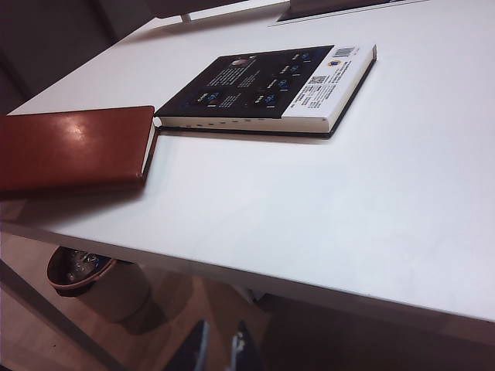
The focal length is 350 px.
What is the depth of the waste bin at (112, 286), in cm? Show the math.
True size ~ 31.7 cm
Edge pixels: (47, 274), (146, 298)
Size in the image = sqrt((146 - 47)**2 + (298 - 274)**2) = 102 px
Distance from the camera = focal length * true size / size in the image = 350 * 31.7 / 102 = 108.8 cm
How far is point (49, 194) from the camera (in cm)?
37.0
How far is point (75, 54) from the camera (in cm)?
290.0
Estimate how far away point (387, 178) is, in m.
0.285
